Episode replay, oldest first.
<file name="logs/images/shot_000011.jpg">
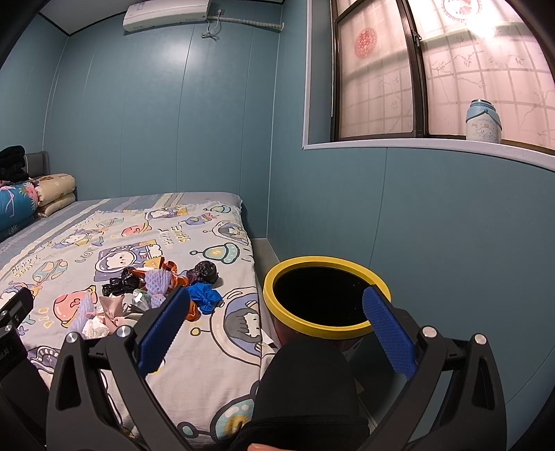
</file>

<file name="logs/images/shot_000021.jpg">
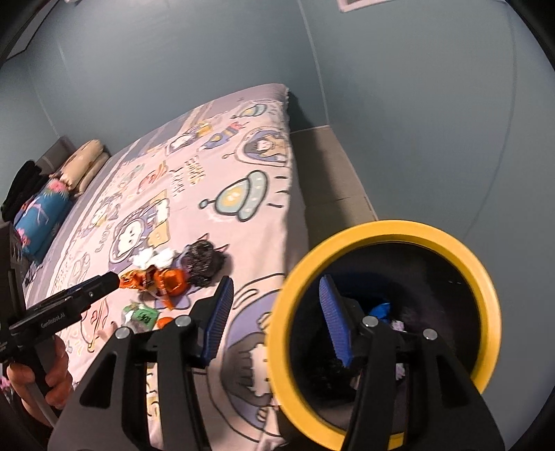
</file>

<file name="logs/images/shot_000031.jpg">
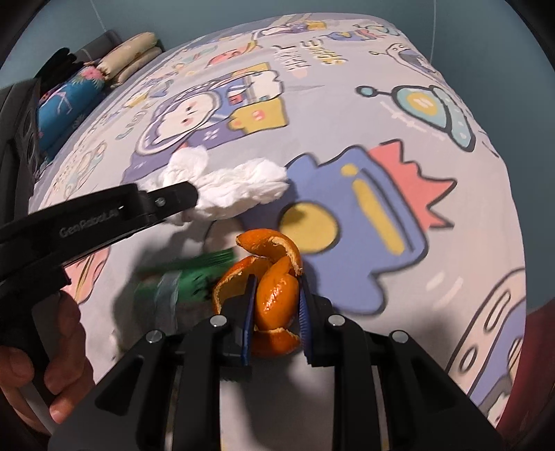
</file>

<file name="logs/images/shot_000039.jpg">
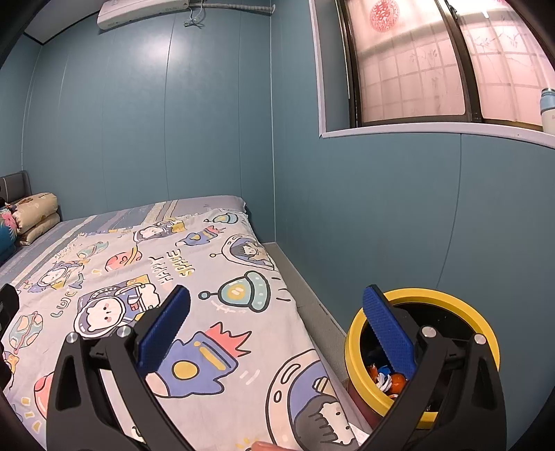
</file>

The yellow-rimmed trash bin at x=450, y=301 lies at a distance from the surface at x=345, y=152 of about 0.64 meters.
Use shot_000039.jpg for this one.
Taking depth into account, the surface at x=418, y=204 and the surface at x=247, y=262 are 0.51 meters apart.
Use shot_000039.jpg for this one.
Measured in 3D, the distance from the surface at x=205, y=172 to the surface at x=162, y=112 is 0.63 meters.
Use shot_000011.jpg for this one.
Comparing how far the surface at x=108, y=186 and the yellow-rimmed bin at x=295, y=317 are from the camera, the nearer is the yellow-rimmed bin at x=295, y=317.
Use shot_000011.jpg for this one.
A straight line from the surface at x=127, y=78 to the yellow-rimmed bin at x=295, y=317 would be 2.38 meters long.
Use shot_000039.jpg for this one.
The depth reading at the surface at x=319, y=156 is 0.96 meters.
